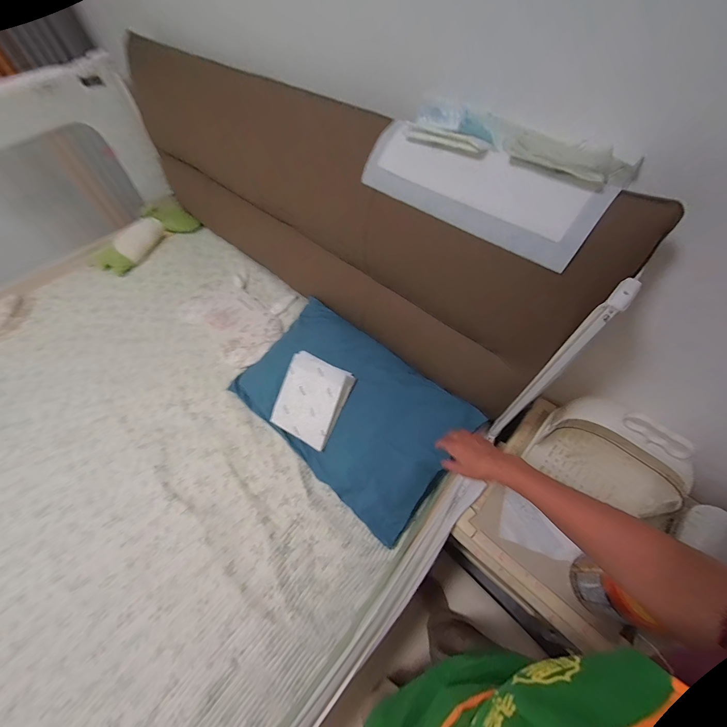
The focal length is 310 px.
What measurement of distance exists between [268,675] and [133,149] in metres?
1.789

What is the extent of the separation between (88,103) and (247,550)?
160.5 centimetres

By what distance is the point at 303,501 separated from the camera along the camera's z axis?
81.0 centimetres

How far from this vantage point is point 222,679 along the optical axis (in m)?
0.638

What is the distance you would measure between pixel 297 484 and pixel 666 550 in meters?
0.716

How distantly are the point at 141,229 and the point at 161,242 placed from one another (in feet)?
0.265

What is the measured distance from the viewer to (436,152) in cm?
57.9

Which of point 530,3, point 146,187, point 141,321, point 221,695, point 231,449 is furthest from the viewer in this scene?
point 146,187

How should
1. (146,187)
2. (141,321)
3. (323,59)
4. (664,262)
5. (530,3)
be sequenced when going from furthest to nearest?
(146,187)
(141,321)
(323,59)
(664,262)
(530,3)

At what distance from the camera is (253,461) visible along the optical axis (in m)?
0.887

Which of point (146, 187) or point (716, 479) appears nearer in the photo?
point (716, 479)

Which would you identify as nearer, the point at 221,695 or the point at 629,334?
the point at 221,695

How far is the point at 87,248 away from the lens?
4.357 ft

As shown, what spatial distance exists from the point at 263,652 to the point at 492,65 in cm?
123.7

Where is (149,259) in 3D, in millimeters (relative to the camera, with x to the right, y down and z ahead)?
(-889, -430, 1306)

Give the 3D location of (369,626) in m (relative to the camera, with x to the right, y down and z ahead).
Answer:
(0.015, 0.600, 0.718)

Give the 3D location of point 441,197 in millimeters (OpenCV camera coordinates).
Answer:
(147, -312, 590)

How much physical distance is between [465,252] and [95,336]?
50.00 inches

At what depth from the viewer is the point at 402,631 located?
1.050 meters

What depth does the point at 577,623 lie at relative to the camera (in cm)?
68.7

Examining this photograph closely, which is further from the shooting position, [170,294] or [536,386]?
[170,294]

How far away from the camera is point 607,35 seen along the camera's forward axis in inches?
12.90

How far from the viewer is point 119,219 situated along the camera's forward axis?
1769 mm
